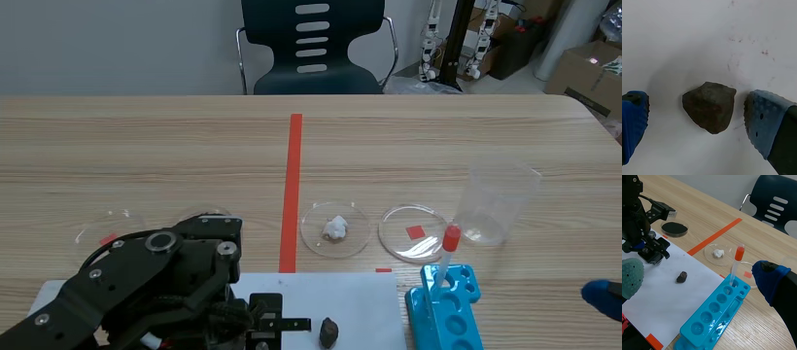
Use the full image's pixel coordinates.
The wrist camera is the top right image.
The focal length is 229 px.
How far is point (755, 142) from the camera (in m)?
0.12
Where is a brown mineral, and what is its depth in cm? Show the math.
Pixel: (711, 105)
Endpoints: (682, 101), (732, 112)
Size in the image = √((732 - 682)² + (112 - 101)²) = 51 px
Physical size ≈ 2.4 cm
Distance from the camera = focal length × physical size / size in the image = 229 × 2.4 / 51 = 10.8 cm
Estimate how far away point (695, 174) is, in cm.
13.9
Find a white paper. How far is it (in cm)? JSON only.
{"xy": [791, 20], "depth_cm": 10.1}
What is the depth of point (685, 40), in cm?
10.7
